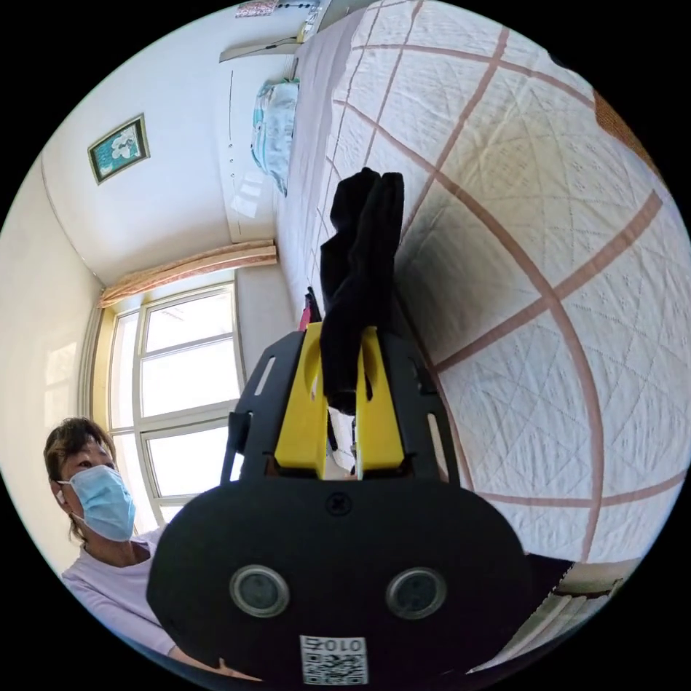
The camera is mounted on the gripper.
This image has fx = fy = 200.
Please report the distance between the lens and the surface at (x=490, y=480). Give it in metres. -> About 0.20m.
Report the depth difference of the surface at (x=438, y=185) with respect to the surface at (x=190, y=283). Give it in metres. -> Roughly -1.81m.
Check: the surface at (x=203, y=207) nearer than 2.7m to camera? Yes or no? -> yes
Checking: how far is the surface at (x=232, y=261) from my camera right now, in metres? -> It's about 1.93m away.
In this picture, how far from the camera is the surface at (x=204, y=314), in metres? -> Roughly 2.07m.
